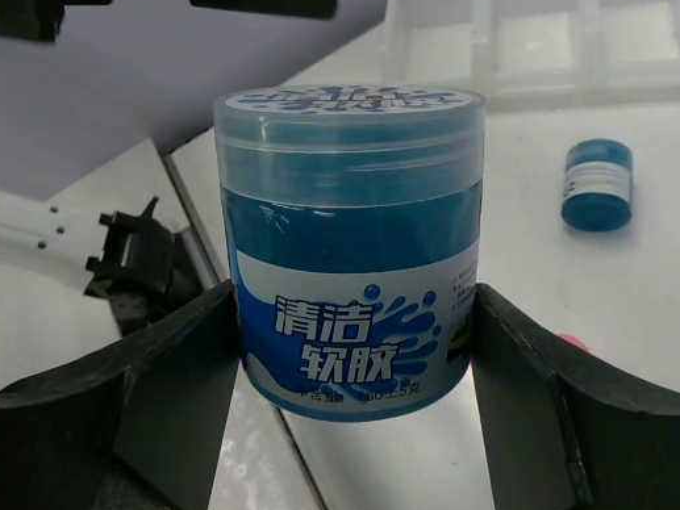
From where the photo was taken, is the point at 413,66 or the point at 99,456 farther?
the point at 413,66

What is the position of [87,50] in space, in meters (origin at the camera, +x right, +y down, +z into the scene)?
(-0.315, -0.256, 0.649)

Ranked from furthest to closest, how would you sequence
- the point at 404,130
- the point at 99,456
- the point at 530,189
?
the point at 530,189
the point at 404,130
the point at 99,456

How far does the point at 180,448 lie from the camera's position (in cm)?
10.4

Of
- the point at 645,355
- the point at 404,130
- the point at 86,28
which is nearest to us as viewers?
the point at 404,130

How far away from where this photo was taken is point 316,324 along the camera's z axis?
4.33 inches

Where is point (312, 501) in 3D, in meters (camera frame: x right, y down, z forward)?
(-0.024, 0.219, 0.471)

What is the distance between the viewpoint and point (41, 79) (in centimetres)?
65.1

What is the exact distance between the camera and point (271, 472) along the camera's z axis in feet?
1.617

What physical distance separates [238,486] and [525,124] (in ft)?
1.621

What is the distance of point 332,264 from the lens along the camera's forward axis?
104mm

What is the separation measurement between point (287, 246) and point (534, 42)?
65.7 centimetres

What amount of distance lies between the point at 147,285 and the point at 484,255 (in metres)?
0.334

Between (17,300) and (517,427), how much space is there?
0.759 meters

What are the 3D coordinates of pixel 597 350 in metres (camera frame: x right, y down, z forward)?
(0.233, 0.086, 0.455)

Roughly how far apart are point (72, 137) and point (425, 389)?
74.0 centimetres

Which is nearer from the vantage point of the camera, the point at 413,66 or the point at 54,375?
the point at 54,375

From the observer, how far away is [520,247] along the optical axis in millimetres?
523

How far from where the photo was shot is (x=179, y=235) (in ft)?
2.193

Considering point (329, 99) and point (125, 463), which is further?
point (329, 99)

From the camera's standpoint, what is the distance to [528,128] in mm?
586

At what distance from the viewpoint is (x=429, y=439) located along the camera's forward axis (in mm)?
467

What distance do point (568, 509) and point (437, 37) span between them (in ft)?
2.372
